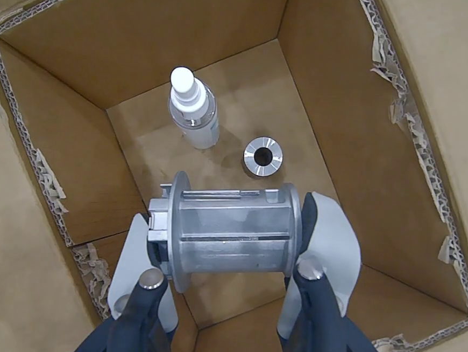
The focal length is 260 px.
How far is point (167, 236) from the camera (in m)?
0.098
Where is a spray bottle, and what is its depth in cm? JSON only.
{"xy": [196, 112], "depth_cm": 19.8}
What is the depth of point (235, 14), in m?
0.231
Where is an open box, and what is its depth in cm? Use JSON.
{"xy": [332, 78], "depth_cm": 21.9}
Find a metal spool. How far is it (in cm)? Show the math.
Location: (234, 218)
Edge pixels: (148, 232), (301, 232)
Span in pixels = 301 - 148 = 153 px
Actual span ~ 5.9 cm
Distance = focal length * actual span / span in pixels = 260 * 5.9 / 153 = 10.0 cm
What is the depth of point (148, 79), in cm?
28.4
